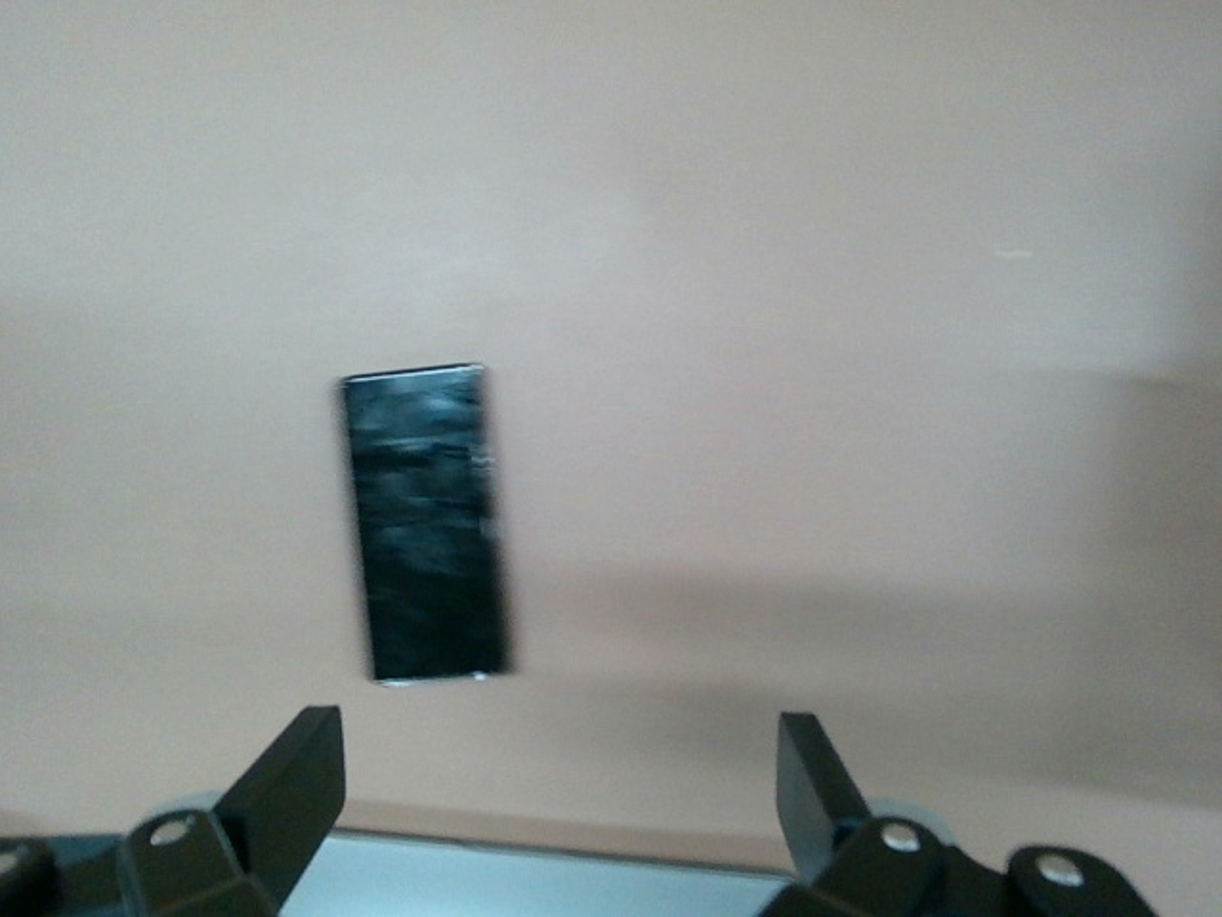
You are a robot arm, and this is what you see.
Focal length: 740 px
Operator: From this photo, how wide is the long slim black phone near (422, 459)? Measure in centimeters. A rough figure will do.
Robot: Approximately 7cm
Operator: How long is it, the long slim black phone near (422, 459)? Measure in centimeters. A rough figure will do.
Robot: Approximately 16cm
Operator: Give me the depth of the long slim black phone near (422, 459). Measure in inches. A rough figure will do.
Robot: Approximately 15in
